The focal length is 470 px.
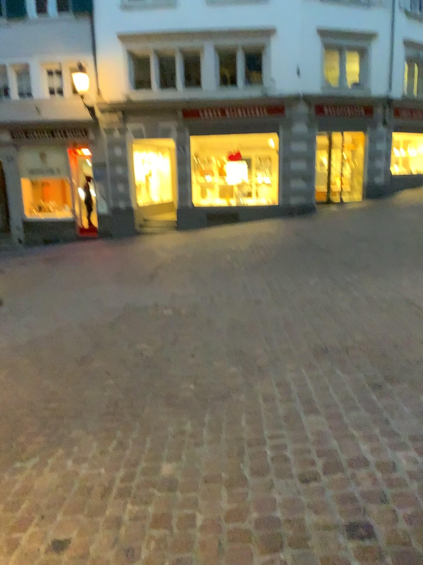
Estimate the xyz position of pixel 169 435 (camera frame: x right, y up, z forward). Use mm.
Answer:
(-224, -866, 2553)

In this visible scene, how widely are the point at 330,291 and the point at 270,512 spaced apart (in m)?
3.40

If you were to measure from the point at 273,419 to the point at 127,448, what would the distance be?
793mm

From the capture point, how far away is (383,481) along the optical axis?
1.89 meters

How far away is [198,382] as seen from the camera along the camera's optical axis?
319 cm

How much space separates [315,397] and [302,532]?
41.7 inches

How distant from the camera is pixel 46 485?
2248mm

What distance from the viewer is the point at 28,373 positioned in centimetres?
386

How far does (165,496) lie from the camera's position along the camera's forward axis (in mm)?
2033

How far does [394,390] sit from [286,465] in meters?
0.90

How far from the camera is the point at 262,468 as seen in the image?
2.12 meters

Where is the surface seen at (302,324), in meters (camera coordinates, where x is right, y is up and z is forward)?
(0.80, -0.42, 4.07)

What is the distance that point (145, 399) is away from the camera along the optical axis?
3.04 m

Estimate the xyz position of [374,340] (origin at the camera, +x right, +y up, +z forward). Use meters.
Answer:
(1.22, -0.47, 3.47)

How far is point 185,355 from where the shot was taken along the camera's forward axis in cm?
374

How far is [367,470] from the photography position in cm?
197

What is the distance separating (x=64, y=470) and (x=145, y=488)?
502 mm
